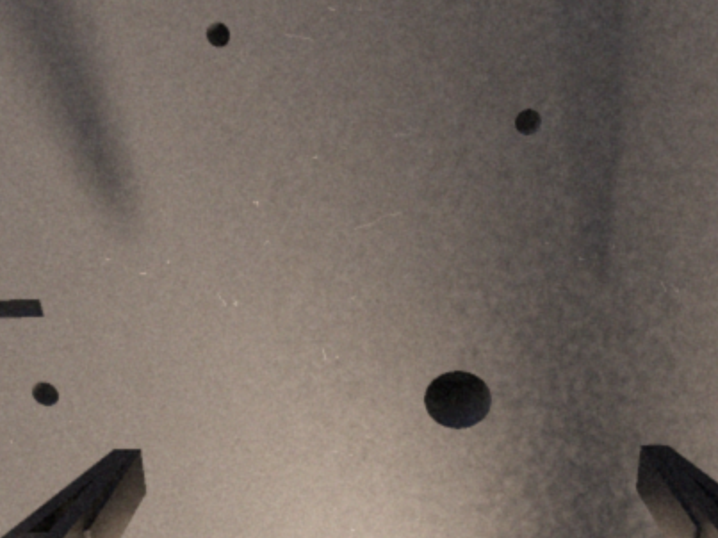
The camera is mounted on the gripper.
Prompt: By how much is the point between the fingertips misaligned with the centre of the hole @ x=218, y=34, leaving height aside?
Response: 3 inches

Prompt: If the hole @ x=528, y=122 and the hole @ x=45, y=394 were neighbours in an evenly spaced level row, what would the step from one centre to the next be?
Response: 5 inches

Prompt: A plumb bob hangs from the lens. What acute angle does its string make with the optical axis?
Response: 22°

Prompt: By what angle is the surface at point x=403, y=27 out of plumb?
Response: 90°

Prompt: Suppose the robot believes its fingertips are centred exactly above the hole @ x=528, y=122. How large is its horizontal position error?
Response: 3 inches

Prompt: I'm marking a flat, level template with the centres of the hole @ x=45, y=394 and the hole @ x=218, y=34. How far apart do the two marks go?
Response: 4 inches

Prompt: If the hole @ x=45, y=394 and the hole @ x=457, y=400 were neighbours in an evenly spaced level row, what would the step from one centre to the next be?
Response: 4 inches

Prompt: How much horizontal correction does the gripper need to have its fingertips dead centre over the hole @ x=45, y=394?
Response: 3 inches

